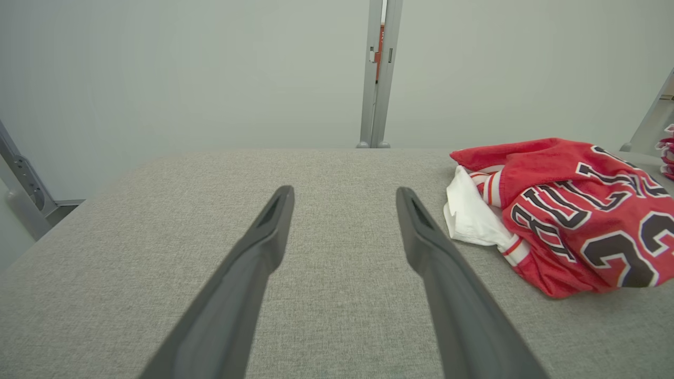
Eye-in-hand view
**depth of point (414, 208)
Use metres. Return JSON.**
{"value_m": 0.091}

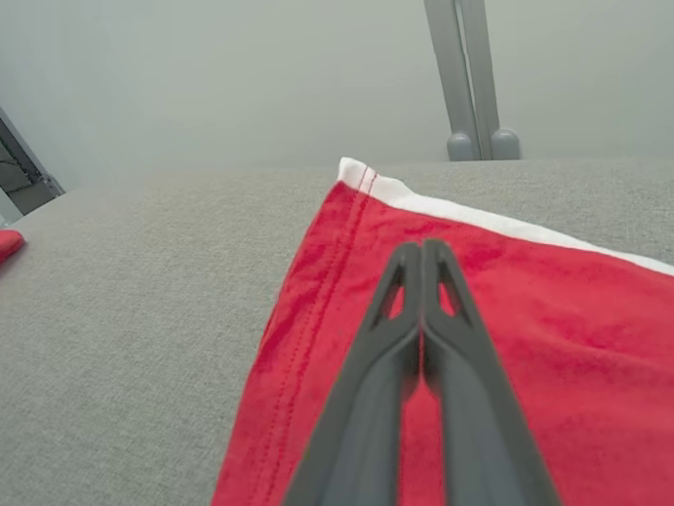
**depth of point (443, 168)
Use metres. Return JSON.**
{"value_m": 0.390}

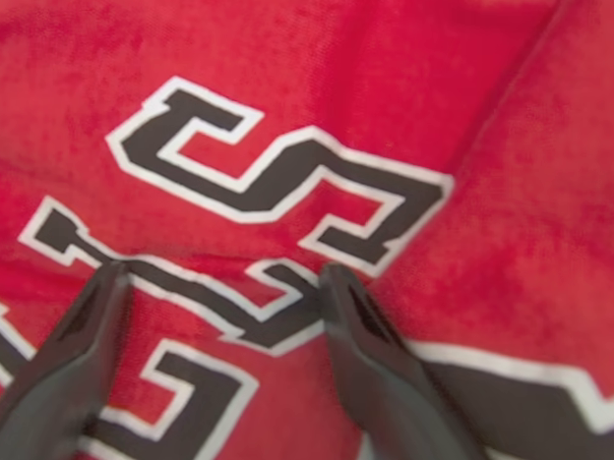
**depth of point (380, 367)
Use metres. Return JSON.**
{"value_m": 0.078}

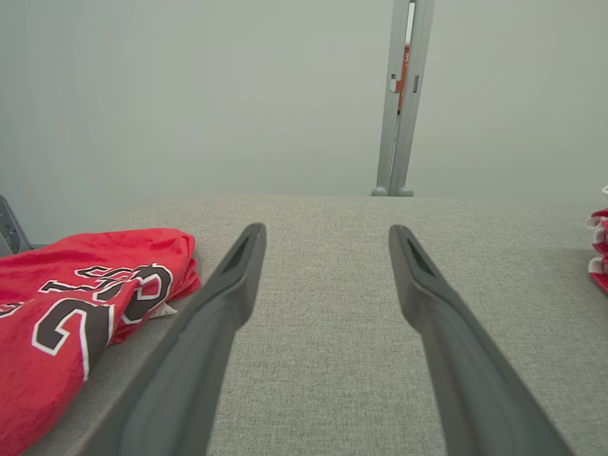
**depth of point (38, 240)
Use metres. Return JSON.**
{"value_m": 0.904}

